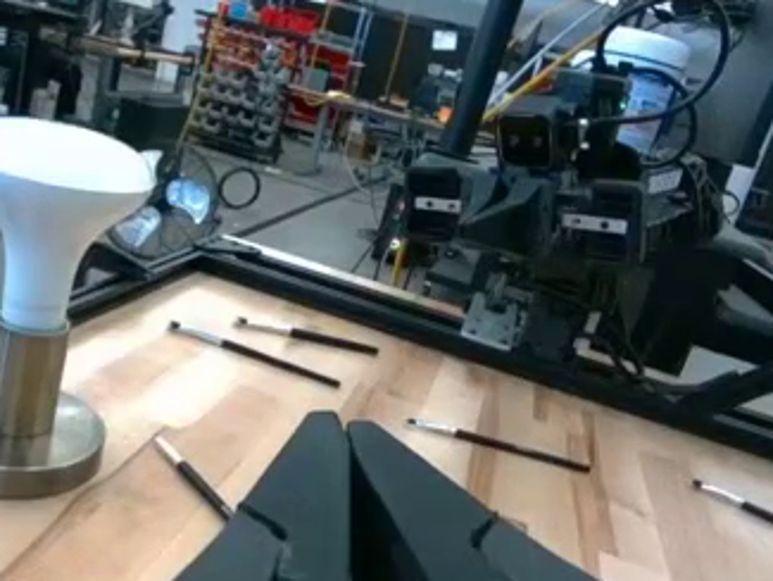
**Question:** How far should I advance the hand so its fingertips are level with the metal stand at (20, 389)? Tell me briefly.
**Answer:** About 21.3cm.

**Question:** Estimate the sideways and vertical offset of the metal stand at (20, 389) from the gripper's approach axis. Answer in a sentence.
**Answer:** Move 12.8cm left and 9.2cm down.

